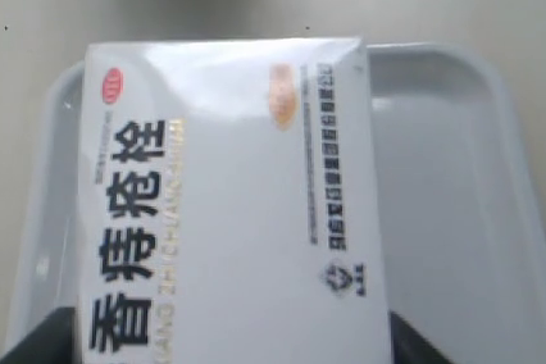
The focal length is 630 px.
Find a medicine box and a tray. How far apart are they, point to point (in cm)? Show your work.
Medicine box: at (228, 268), depth ~ 9.9 cm
Tray: at (485, 241), depth ~ 23.8 cm
Gap in the image plane ~ 9.7 cm
Depth gap = 23.8 - 9.9 = 13.9 cm
Total distance = sqrt(gap in the image plane**2 + depth gap**2) = sqrt(9.7**2 + 13.9**2) = 16.9 cm
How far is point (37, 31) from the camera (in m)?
0.298
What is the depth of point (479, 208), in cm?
24.5
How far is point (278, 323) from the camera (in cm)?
9.6
